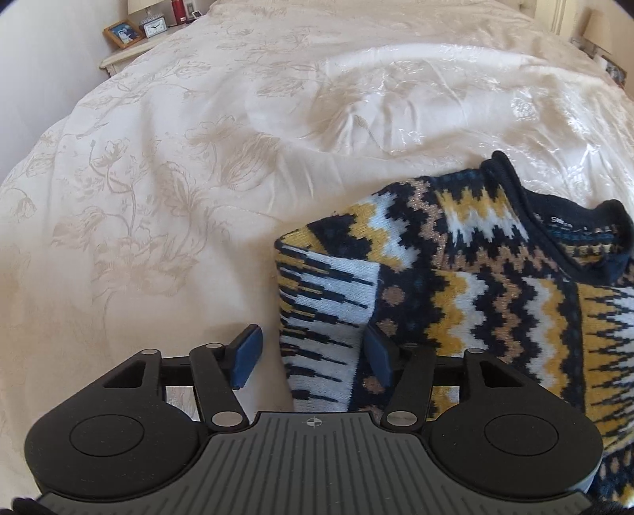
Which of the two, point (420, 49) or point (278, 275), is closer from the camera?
point (278, 275)

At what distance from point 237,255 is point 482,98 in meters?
0.344

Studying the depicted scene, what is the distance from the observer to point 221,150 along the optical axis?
0.232 meters

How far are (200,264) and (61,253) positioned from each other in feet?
0.448

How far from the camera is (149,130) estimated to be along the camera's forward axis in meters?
0.260

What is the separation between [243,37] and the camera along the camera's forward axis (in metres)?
0.449

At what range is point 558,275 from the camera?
0.151 metres

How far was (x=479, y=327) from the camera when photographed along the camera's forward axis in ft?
0.457

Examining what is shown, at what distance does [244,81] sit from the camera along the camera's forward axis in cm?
32.0

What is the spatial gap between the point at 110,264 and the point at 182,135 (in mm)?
155

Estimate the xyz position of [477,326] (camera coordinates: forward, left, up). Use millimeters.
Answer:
(140, -88, -33)

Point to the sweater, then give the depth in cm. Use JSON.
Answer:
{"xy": [475, 285], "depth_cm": 15.1}

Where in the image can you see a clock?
[155, 27]

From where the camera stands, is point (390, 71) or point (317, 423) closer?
point (317, 423)

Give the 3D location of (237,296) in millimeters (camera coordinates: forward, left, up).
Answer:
(158, 42, -18)

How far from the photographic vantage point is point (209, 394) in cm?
7.0

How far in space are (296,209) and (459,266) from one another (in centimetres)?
10.7

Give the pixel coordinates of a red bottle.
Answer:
[178, 6]

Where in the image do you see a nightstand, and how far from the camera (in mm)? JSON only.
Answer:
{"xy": [118, 59], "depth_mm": 903}

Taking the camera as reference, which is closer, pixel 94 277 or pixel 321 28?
pixel 94 277

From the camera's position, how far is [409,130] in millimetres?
227
